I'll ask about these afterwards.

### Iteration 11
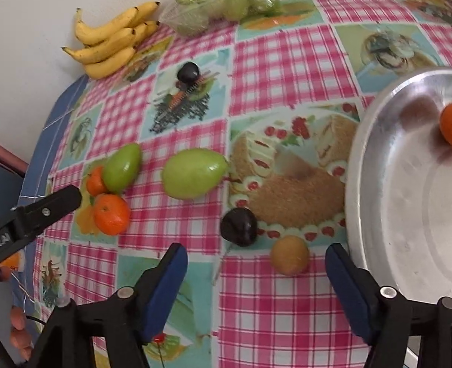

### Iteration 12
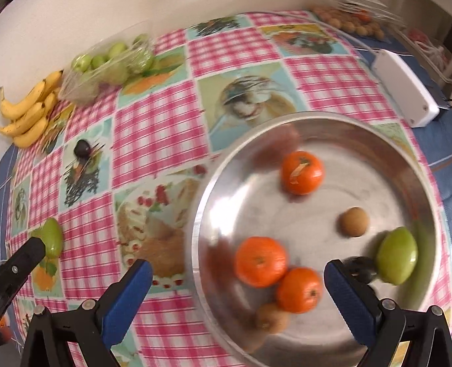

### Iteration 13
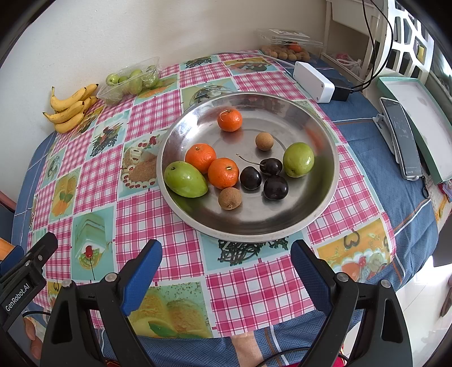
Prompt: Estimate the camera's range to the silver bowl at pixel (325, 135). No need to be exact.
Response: Approx. 20 cm

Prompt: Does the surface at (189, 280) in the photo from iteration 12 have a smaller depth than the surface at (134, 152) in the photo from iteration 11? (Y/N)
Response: Y

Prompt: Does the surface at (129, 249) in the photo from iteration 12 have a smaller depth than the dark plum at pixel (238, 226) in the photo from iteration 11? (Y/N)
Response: N

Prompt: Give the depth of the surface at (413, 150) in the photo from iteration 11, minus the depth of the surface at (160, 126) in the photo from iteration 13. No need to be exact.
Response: -16 cm

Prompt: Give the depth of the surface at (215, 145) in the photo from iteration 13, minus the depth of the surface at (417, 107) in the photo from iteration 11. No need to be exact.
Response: 13 cm

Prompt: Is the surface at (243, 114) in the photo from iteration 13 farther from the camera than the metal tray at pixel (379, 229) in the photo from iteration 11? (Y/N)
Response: Y

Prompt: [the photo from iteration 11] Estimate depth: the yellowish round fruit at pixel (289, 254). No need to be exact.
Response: Approx. 13 cm

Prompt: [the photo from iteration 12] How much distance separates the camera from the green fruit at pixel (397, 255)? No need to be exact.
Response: Approx. 11 cm

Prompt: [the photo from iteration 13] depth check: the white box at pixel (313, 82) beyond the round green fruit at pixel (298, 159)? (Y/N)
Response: Y

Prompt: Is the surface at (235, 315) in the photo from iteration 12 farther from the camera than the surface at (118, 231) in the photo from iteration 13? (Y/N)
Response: N

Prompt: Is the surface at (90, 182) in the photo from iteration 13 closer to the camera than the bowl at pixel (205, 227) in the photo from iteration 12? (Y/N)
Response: N

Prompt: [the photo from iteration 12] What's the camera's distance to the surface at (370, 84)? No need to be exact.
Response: Approx. 21 cm

